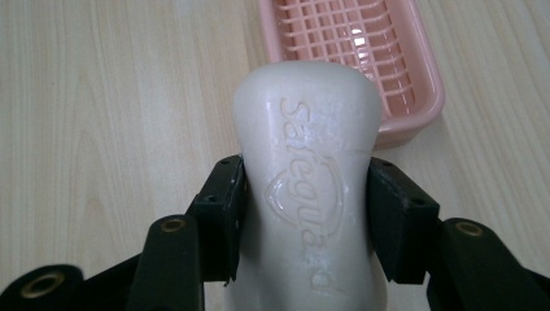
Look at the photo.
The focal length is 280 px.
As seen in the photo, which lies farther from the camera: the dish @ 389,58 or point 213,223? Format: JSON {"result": "dish @ 389,58"}
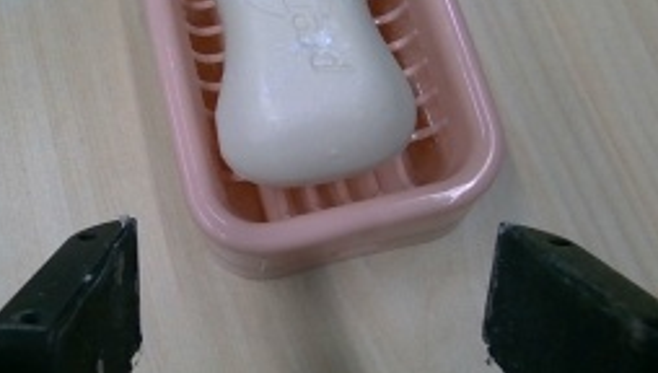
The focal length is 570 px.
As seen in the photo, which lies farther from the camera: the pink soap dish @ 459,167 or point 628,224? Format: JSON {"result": "point 628,224"}
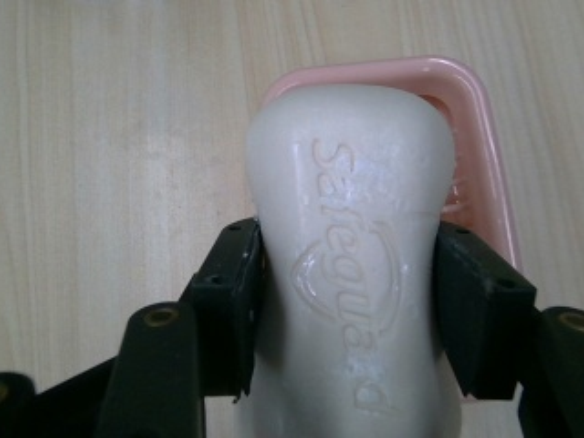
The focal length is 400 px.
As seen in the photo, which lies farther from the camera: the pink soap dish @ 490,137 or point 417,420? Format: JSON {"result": "pink soap dish @ 490,137"}
